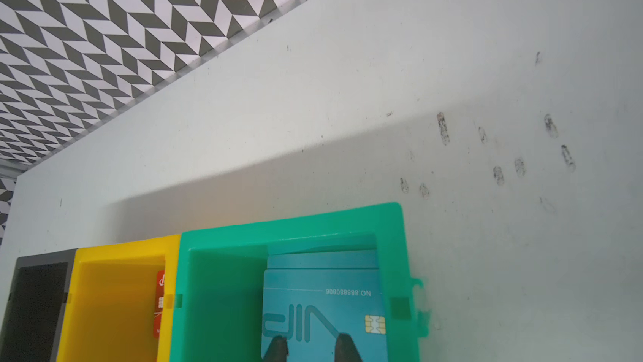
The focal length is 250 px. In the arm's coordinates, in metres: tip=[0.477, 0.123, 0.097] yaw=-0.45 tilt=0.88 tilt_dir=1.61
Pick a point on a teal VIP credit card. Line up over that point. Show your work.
Teal VIP credit card: pixel (324, 305)
Where the gripper would land: (352, 328)
Error right in the picture ≈ -0.016 m
Error up in the picture ≈ 0.011 m
Picture right, in the arm's axes = (cos(yaw), sin(yaw)) = (cos(-0.45), sin(-0.45)) = (0.900, -0.435)
Picture up, in the arm's axes = (-sin(yaw), cos(yaw)) = (0.435, 0.900)
Move = error right · picture right + error up · picture up = -0.016 · (0.900, -0.435) + 0.011 · (0.435, 0.900) = (-0.010, 0.017) m
New position = tip + move = (0.477, 0.123) + (-0.010, 0.017) = (0.467, 0.140) m
Length of the move = √((-0.010)² + 0.017²) = 0.01972 m
Lined up before moving (within 0.02 m)? 0.01972 < 0.02, so yes
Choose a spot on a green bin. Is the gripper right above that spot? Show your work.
Green bin: pixel (220, 321)
Where the gripper would land: (352, 328)
Error right in the picture ≈ -0.067 m
Error up in the picture ≈ 0.002 m
Picture right, in the arm's axes = (cos(yaw), sin(yaw)) = (cos(-0.45), sin(-0.45)) = (0.900, -0.435)
Picture up, in the arm's axes = (-sin(yaw), cos(yaw)) = (0.435, 0.900)
Move = error right · picture right + error up · picture up = -0.067 · (0.900, -0.435) + 0.002 · (0.435, 0.900) = (-0.059, 0.031) m
New position = tip + move = (0.477, 0.123) + (-0.059, 0.031) = (0.418, 0.154) m
Length of the move = √((-0.059)² + 0.031²) = 0.067 m
Lined up (within 0.02 m)? 0.067 ≥ 0.02, so no
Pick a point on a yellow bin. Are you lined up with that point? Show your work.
Yellow bin: pixel (111, 321)
Where the gripper would land: (352, 328)
Error right in the picture ≈ -0.183 m
Error up in the picture ≈ -0.006 m (as if seen from straight overhead; perspective puts the point's pixel above the landing spot)
Picture right, in the arm's axes = (cos(yaw), sin(yaw)) = (cos(-0.45), sin(-0.45)) = (0.900, -0.435)
Picture up, in the arm's axes = (-sin(yaw), cos(yaw)) = (0.435, 0.900)
Move = error right · picture right + error up · picture up = -0.183 · (0.900, -0.435) + (-0.006) · (0.435, 0.900) = (-0.167, 0.074) m
New position = tip + move = (0.477, 0.123) + (-0.167, 0.074) = (0.310, 0.197) m
Length of the move = √((-0.167)² + 0.074²) = 0.183 m
Lined up (within 0.02 m)? 0.183 ≥ 0.02, so no
